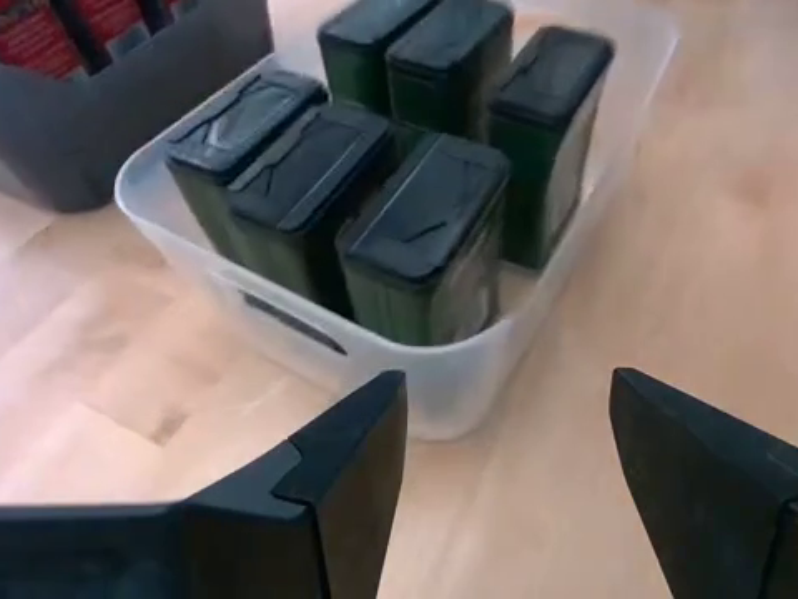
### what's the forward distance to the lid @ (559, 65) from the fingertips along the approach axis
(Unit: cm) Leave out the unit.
11.4

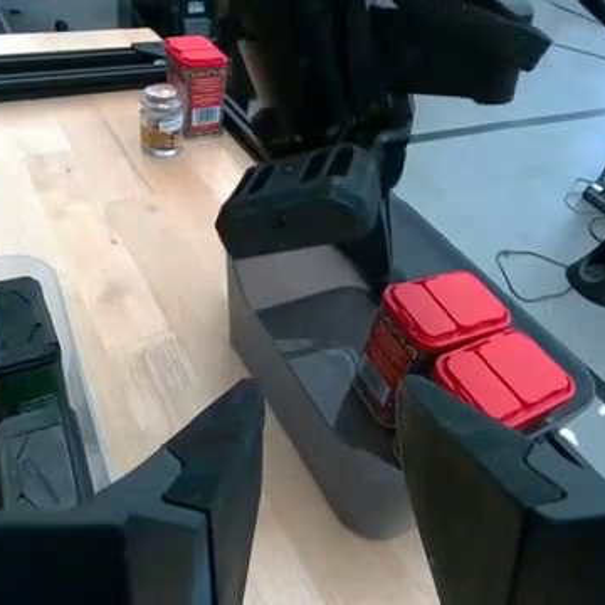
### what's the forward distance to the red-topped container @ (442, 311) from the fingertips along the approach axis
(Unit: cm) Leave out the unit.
18.2

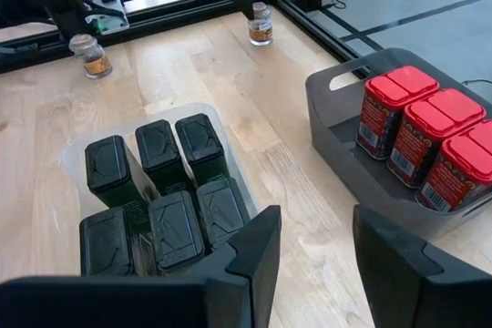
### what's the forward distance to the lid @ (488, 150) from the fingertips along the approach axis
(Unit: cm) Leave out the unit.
13.0

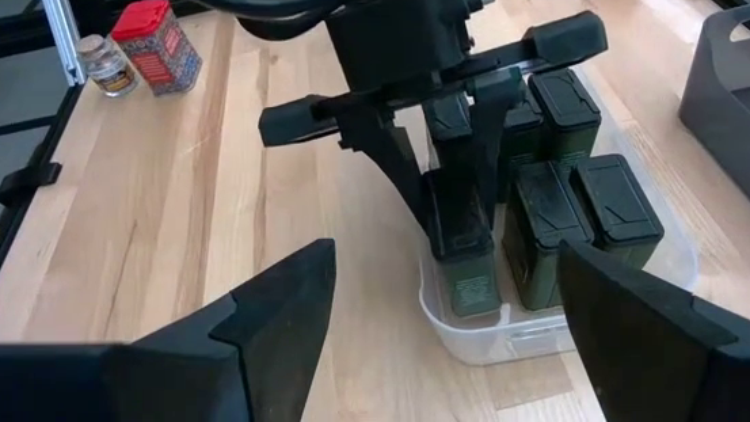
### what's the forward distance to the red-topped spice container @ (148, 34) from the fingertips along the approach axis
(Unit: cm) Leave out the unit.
35.8

